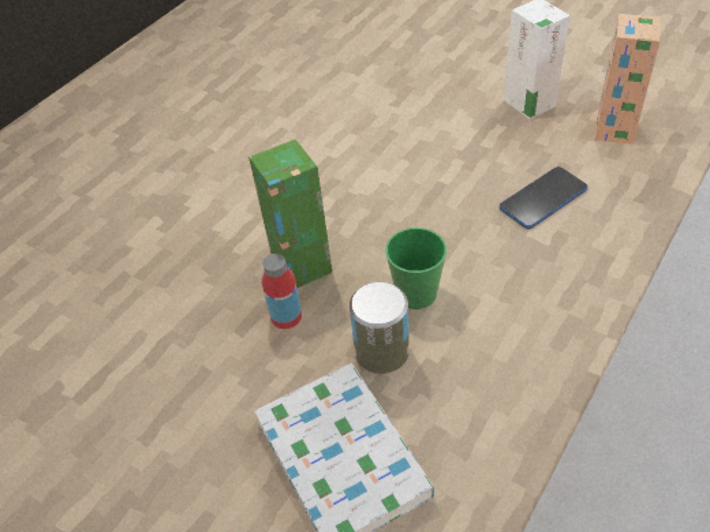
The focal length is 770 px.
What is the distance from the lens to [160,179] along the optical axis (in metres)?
1.309

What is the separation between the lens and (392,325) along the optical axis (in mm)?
941

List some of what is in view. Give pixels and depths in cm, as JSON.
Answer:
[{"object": "book", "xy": [343, 457], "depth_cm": 91.2}, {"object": "box", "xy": [535, 57], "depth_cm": 125.9}, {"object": "can", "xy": [380, 326], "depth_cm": 93.8}, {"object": "cup", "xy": [417, 257], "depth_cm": 109.4}]

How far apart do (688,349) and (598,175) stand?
2.566 feet

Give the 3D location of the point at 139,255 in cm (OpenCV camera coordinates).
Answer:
(-32.9, -1.5, 119.5)

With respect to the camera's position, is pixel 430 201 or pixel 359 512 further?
pixel 430 201

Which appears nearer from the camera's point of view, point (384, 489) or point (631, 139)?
point (384, 489)

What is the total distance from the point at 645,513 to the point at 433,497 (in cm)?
86.6

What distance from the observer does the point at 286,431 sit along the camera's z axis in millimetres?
941

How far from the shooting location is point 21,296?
3.793ft

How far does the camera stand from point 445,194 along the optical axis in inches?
48.78

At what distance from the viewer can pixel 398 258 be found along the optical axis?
42.59 inches

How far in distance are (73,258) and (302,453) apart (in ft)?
1.708

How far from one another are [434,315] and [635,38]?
0.523 m

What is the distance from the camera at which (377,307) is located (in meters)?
0.955

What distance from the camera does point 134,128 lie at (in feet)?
4.609

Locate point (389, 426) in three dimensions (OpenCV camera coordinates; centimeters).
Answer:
(4.3, 19.7, 93.5)
